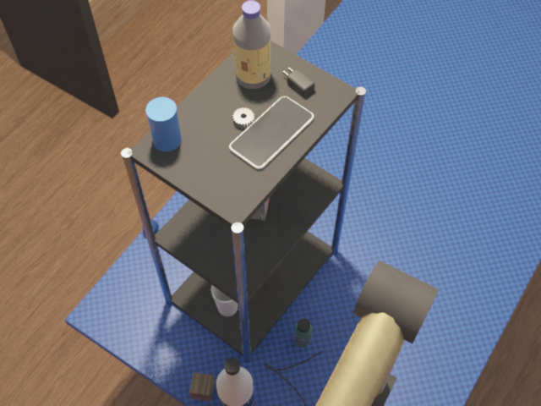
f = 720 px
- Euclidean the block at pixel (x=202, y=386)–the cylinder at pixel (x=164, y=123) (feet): 2
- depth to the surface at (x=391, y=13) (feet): 8
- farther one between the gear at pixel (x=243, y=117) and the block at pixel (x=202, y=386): block
